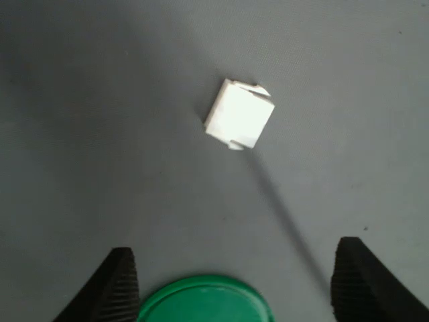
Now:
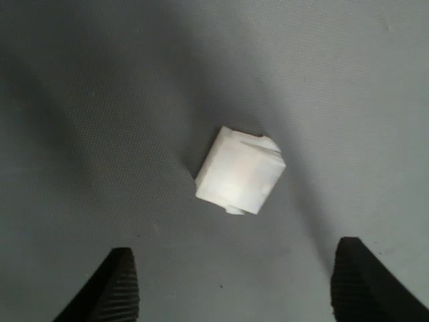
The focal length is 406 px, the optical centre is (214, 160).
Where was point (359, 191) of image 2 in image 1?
[331, 130]
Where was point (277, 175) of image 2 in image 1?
[269, 114]
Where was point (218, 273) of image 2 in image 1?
[223, 204]
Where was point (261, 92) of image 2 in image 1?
[254, 50]
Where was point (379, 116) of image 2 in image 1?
[343, 68]
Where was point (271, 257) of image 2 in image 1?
[265, 189]
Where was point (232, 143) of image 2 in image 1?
[234, 88]
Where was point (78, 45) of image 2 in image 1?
[117, 16]
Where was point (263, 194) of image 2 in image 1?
[258, 130]
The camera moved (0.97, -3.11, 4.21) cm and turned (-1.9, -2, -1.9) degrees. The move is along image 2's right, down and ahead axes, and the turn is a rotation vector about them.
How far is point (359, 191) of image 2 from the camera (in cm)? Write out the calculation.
Match in image 1: (331, 130)
Lens distortion: small
Corrected for the turn = (331, 130) rotated by (1.9, 2, 1.9) degrees = (348, 120)
Shift in y = 120 - 191 = -71 px
Pixels from centre = 120 - 160 = -40 px
Depth = (focal length · move down - pixels from centre · move ahead) / shift = (406 · (-3.11) - (-40) · 4.21) / (-71) = (-1262.66 - (-168.4)) / (-71) = -1094.26 / (-71) = 15.4 cm
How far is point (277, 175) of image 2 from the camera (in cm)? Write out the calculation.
Match in image 1: (269, 114)
Lens distortion: small
Corrected for the turn = (269, 114) rotated by (1.9, 2, 1.9) degrees = (286, 102)
Shift in y = 102 - 175 = -73 px
Pixels from centre = 102 - 160 = -58 px
Depth = (focal length · move down - pixels from centre · move ahead) / shift = (406 · (-3.11) - (-58) · 4.21) / (-73) = (-1262.66 - (-244.18)) / (-73) = -1018.48 / (-73) = 14.0 cm
